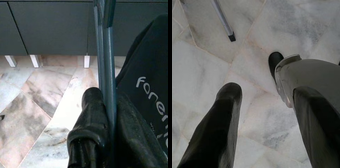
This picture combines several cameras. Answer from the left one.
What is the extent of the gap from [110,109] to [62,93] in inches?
37.11

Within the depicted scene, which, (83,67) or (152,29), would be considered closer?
(152,29)

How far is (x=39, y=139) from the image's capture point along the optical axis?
799mm

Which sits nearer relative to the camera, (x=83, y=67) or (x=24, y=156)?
(x=24, y=156)

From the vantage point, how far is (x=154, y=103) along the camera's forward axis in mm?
295

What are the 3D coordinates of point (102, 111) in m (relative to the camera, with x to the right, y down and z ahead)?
(0.009, 0.013, 0.067)

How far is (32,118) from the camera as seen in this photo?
2.876 ft

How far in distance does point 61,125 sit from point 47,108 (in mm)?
157

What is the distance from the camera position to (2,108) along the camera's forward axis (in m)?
0.910

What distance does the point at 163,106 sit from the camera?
27.9 centimetres

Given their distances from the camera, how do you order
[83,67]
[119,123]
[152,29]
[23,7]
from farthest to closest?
[83,67], [23,7], [152,29], [119,123]

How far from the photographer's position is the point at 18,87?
3.313 feet

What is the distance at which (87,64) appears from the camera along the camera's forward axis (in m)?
1.109

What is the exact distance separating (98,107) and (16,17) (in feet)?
2.618

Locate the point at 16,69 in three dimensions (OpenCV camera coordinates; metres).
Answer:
(-0.537, -0.113, 1.113)

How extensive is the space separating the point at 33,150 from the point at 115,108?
0.836 metres

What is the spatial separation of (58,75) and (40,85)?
0.500 feet

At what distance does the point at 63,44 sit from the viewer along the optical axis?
0.832m

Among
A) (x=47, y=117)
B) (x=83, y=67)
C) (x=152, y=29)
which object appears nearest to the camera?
(x=152, y=29)

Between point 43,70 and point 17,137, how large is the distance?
52.1cm

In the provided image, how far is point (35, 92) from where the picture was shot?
3.250ft

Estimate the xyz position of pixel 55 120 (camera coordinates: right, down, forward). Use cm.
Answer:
(-17.7, 22.8, 87.0)

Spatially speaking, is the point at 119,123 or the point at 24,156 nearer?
the point at 119,123
